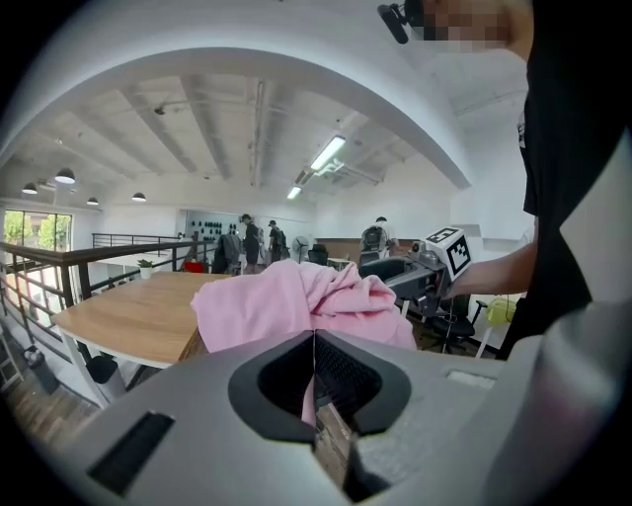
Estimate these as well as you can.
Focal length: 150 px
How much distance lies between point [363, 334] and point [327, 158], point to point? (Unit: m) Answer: ~3.10 m
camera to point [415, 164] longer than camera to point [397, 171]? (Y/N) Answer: N
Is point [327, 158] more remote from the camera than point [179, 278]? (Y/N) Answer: Y
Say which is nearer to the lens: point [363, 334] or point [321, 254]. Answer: Point [363, 334]
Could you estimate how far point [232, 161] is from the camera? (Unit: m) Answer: ~3.69 m
